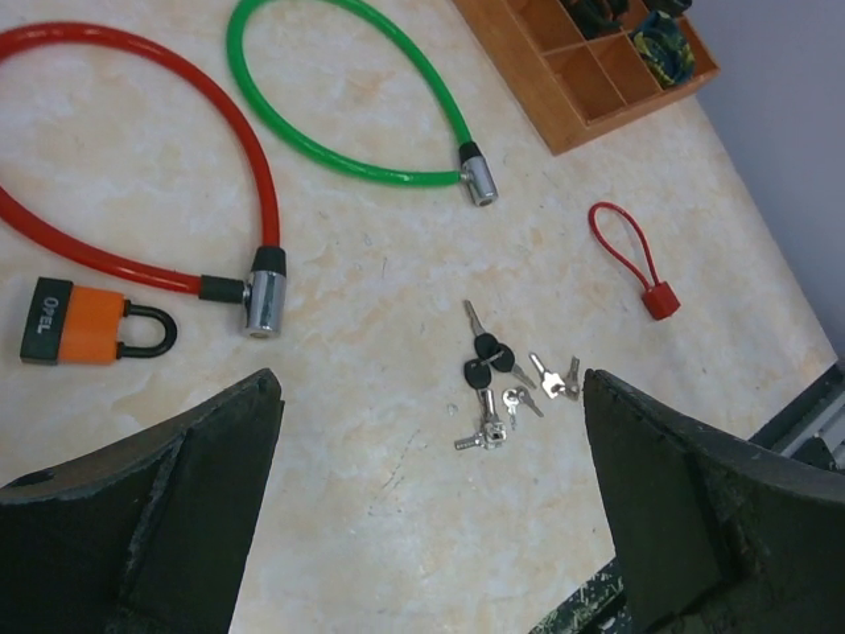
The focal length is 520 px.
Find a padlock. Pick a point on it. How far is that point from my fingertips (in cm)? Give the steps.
Where the fingertips would meet: pixel (432, 384), depth ≈ 14.9 cm
Padlock: pixel (74, 320), depth ≈ 27.5 cm
Ahead = object depth − fingertip depth = 27.5 − 14.9 = 12.6 cm
Right of the fingertips ≈ -19.2 cm
Down from the fingertips ≈ -1.8 cm
Total distance = √(ahead² + right² + down²) = √(12.6² + (-19.2)² + (-1.8)²) = 23.0 cm
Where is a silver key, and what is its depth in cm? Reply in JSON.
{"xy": [549, 379], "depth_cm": 43.9}
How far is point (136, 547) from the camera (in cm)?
7.7
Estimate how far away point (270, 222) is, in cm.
35.5
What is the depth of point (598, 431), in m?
0.13
